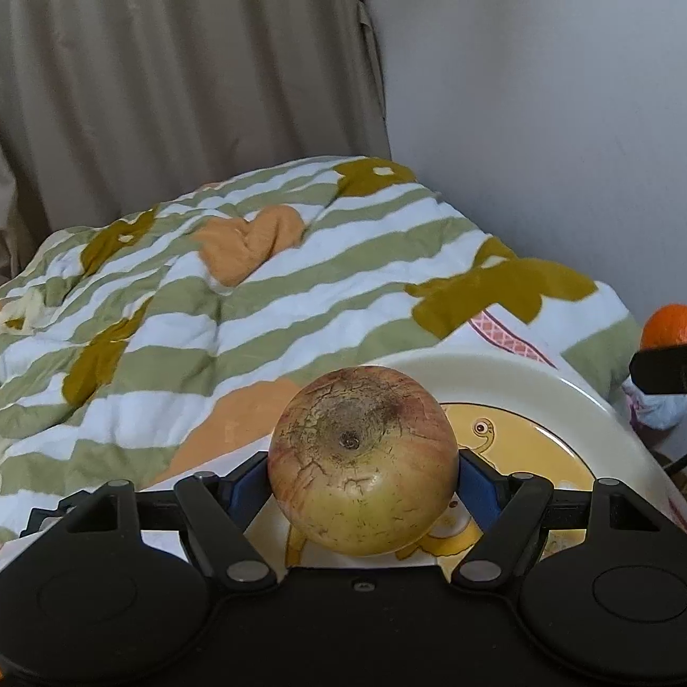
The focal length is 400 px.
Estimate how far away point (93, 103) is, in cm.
71.3
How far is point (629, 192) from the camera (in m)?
0.489
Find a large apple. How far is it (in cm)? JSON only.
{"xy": [363, 454], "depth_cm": 12.0}
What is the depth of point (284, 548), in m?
0.167
